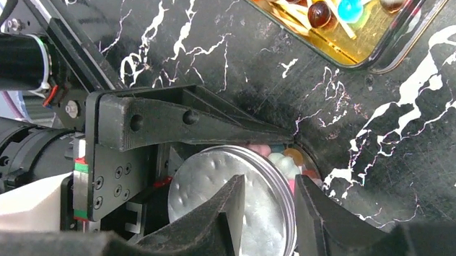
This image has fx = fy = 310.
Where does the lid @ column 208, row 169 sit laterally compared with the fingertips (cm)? Looks like 3.5 centimetres left.
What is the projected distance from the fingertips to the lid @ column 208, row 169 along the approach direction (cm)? Around 2.0 centimetres to go.
